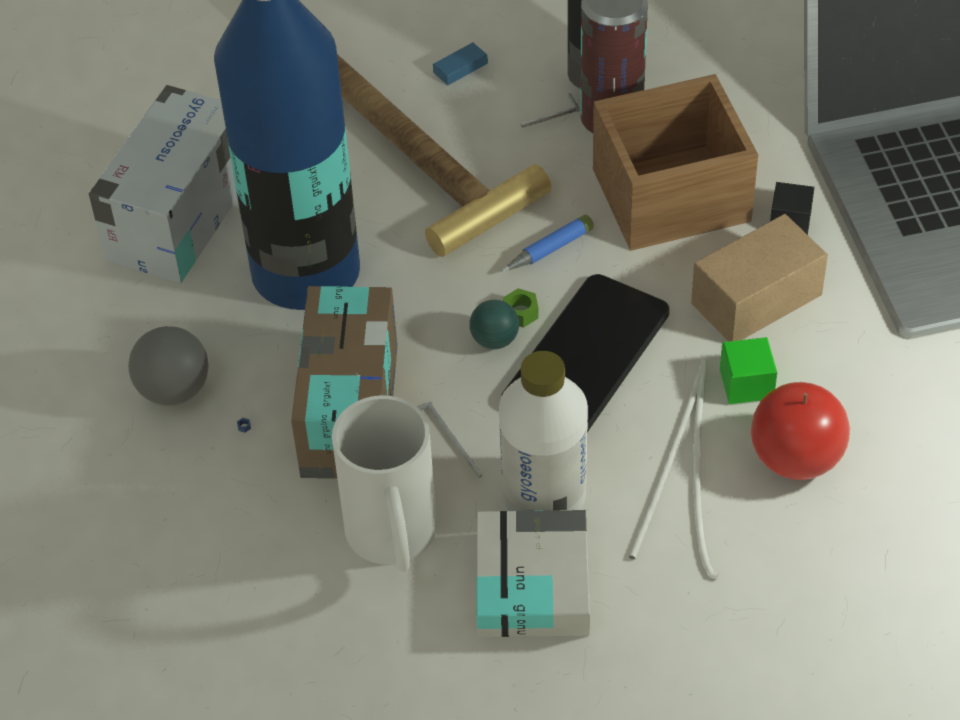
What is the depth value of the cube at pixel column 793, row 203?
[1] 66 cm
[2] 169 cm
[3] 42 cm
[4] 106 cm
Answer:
2
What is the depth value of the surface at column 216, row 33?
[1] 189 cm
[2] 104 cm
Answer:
1
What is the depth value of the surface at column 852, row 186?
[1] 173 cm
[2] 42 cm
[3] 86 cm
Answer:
1
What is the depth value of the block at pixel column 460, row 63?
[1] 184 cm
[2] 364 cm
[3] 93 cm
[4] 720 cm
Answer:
1
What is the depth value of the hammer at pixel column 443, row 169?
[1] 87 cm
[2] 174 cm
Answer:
2
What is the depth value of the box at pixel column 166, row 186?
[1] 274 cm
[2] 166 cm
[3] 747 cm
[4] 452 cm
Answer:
2
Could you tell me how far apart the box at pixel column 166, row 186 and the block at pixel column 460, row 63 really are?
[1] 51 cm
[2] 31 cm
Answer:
2
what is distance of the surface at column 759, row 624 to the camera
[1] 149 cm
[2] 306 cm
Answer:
1
